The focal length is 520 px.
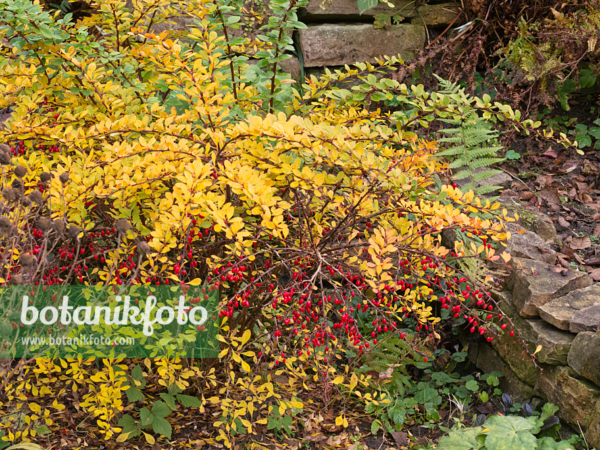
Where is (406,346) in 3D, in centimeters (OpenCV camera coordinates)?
(56, 64, 272)

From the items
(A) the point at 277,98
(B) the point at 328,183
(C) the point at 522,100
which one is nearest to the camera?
(B) the point at 328,183

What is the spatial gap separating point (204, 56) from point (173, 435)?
1599mm

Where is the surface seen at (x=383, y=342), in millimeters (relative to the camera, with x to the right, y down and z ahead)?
(443, 621, 2745)

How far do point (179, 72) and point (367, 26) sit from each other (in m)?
2.58

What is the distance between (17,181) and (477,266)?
203 centimetres

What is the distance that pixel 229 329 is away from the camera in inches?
86.2

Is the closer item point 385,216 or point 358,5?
point 385,216

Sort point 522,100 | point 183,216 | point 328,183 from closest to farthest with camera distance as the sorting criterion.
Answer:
point 183,216, point 328,183, point 522,100

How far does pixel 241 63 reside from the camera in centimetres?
230

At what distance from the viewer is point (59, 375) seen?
2.51 m

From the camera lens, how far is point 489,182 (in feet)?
11.1

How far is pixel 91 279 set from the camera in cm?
217

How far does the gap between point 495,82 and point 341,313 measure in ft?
9.07

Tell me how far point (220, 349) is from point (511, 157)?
249 cm

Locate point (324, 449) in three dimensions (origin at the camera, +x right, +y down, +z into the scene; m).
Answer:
(0.10, 0.96, 2.23)

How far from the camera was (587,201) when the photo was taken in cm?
332

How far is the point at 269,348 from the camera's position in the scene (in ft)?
6.94

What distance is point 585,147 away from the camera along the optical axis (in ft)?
12.3

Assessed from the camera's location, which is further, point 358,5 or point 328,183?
point 358,5

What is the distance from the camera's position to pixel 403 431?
2449 mm

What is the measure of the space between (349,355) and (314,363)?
17.5 inches
